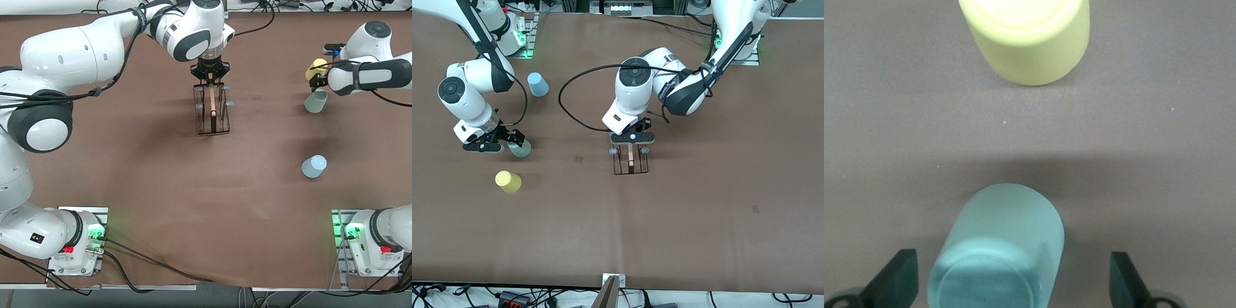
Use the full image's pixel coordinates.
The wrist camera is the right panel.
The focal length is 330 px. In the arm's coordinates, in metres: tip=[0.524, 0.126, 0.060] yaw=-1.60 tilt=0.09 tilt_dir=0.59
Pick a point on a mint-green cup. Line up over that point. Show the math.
Mint-green cup: at (994, 275)
Spot straight below the gripper: (1017, 260)
Offset right in the image: about -0.007 m
Offset up in the image: about 0.003 m
Image right, in the arm's axes = (cos(yaw), sin(yaw)) = (cos(-1.60), sin(-1.60)) = (-0.029, -1.000)
Image up, in the arm's axes = (-sin(yaw), cos(yaw)) = (1.000, -0.029)
Move = offset right * image right + offset up * image up = -0.007 * (-0.029, -1.000) + 0.003 * (1.000, -0.029) = (0.003, 0.007) m
New position = tip + move = (0.524, 0.126) + (0.003, 0.007) = (0.527, 0.133) m
Length of the move = sqrt(0.003^2 + 0.007^2) = 0.008 m
Lined up to begin with (within 0.02 m)? 0.008 < 0.02, so yes
